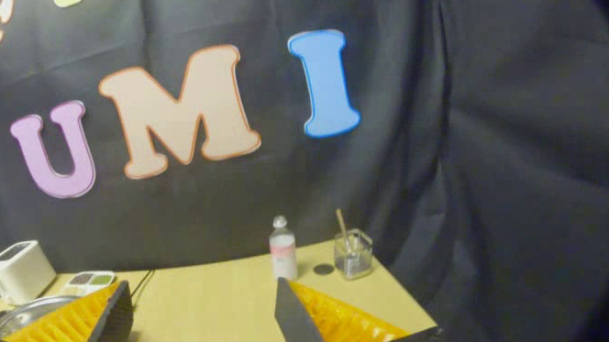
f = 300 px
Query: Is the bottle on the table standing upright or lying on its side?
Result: Standing upright
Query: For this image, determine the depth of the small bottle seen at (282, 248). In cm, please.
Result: 66.7 cm
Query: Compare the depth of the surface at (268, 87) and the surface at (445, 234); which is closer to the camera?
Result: the surface at (268, 87)
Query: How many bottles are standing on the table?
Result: One
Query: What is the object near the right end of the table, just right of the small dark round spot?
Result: It is a small clear square container with a stick poking out of it.
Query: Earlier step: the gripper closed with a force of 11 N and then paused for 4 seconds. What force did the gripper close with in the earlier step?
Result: The gripper closed with a force of 11 N.
